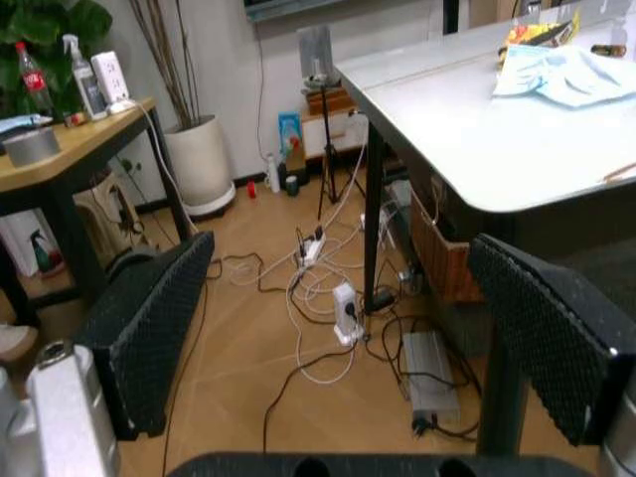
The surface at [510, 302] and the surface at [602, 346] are 29mm apart.
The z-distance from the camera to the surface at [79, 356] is 75mm.
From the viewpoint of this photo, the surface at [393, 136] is 399mm away.
